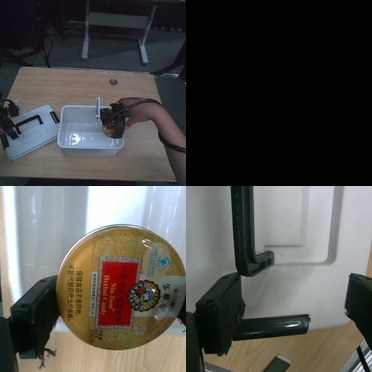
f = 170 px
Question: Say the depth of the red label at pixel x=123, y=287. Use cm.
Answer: 8.3

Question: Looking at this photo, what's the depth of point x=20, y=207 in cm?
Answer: 21.3

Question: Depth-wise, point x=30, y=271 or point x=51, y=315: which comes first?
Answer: point x=51, y=315

